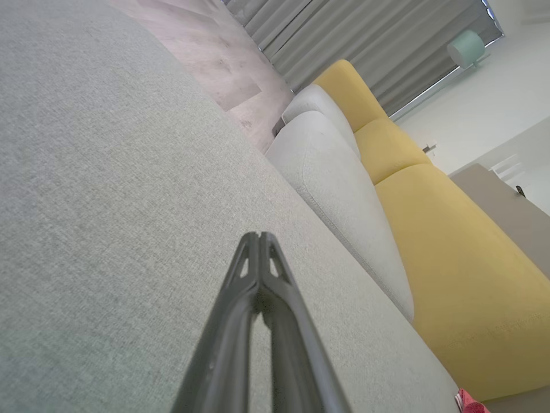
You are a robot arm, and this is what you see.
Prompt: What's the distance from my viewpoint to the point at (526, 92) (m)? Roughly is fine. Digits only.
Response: 1.93

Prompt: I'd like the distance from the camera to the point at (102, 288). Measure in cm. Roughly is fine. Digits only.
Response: 13

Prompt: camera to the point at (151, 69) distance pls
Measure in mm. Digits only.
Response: 302

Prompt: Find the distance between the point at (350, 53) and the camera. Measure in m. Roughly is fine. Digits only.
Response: 3.22

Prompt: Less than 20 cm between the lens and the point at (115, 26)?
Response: no

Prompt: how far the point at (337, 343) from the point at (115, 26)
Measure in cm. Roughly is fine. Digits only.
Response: 41

